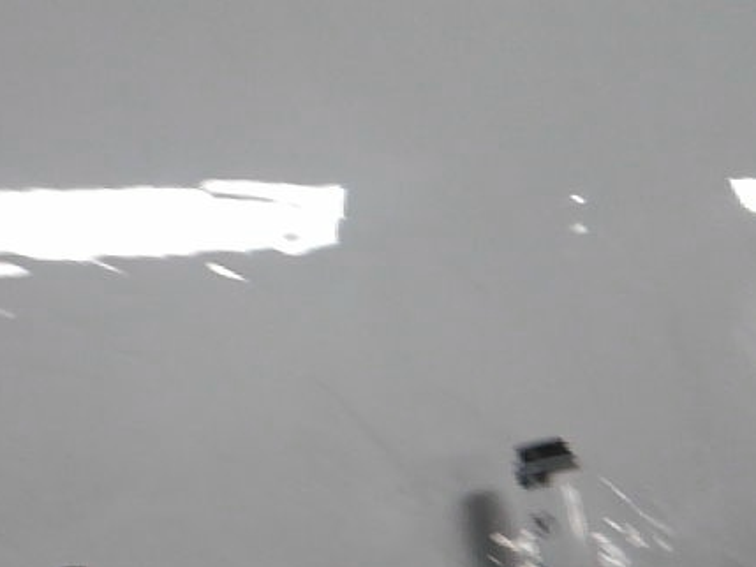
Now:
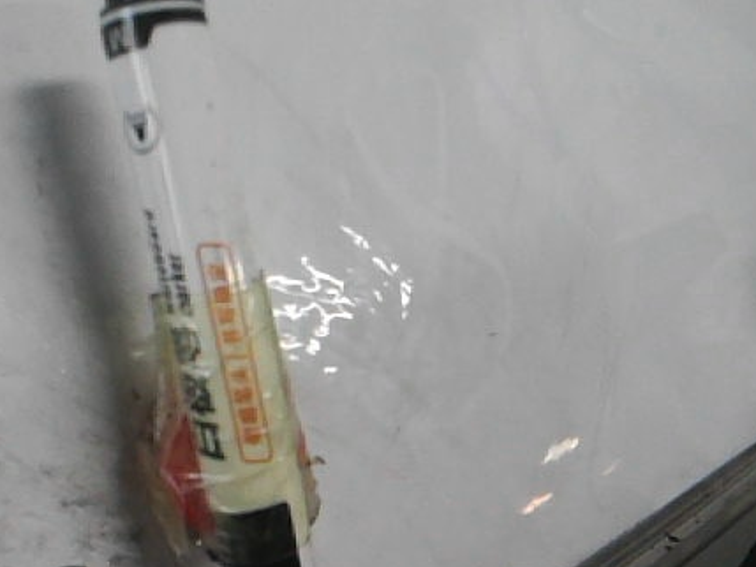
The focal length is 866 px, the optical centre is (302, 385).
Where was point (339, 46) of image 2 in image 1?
[633, 446]
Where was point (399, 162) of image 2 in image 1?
[684, 514]
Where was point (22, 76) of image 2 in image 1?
[463, 499]
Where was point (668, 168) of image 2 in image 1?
out of view
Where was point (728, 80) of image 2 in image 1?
out of view
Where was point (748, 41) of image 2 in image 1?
out of view
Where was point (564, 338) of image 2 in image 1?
out of view
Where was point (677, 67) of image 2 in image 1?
out of view
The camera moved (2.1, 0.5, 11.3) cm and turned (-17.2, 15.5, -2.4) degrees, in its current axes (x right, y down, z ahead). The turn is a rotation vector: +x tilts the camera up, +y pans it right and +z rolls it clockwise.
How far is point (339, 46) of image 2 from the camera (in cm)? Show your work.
In image 1: (633, 446)
Lens distortion: small
With the camera's turn undone = (633, 446) rotated by (17.2, -15.5, 2.4) degrees = (390, 194)
Shift in y = 194 − 46 = 148 px
Pixels from centre = 194 − 385 = -191 px
Depth = (focal length × move down − pixels from centre × move ahead) / shift = (866 × 0.5 − (-191) × 11.3) / 148 = (433 − (-2158.3)) / 148 = 2591.3 / 148 = 17.5 cm
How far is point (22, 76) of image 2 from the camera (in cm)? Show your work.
In image 1: (463, 499)
Lens distortion: small
With the camera's turn undone = (463, 499) rotated by (17.2, -15.5, 2.4) degrees = (226, 237)
Shift in x = 226 − 22 = 204 px
Pixels from centre = 226 − 302 = -76 px
Depth = (focal length × move right − pixels from centre × move ahead) / shift = (866 × 2.1 − (-76) × 11.3) / 204 = (1818.6 − (-858.8)) / 204 = 2677.4 / 204 = 13.1 cm
